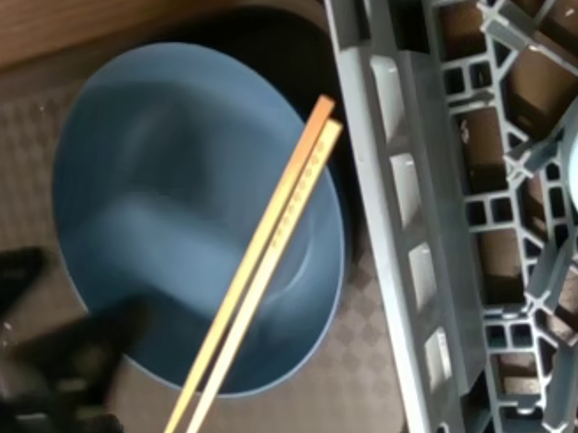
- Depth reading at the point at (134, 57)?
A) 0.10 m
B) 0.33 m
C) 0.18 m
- B
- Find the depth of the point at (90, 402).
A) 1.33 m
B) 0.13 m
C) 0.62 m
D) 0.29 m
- D
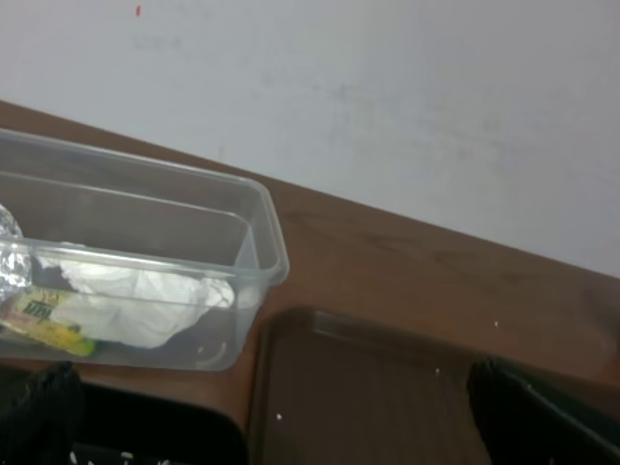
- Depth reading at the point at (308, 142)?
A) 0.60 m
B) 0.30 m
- A
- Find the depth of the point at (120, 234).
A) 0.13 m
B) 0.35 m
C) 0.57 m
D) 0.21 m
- B
